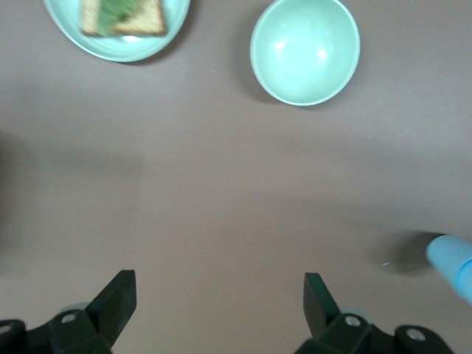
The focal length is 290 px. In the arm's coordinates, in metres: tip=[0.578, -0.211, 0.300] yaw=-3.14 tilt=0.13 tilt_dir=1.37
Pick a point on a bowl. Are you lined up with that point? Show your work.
Bowl: at (305, 40)
Where the gripper would land: (236, 178)
Gap right in the image ≈ 0.100 m
Gap up in the image ≈ 0.196 m
Image right, in the arm's axes = (cos(yaw), sin(yaw)) = (cos(-3.14), sin(-3.14)) = (-1.000, -0.002)
Image up, in the arm's axes = (-sin(yaw), cos(yaw)) = (0.002, -1.000)
Move = gap right × image right + gap up × image up = 0.100 × (-1.000, -0.002) + 0.196 × (0.002, -1.000) = (-0.100, -0.196) m
Goal = tip + move = (0.578, -0.211) + (-0.100, -0.196) = (0.478, -0.407) m
Length of the move = √((-0.100)² + (-0.196)²) = 0.220 m
Lined up (within 0.02 m)? 0.220 ≥ 0.02, so no
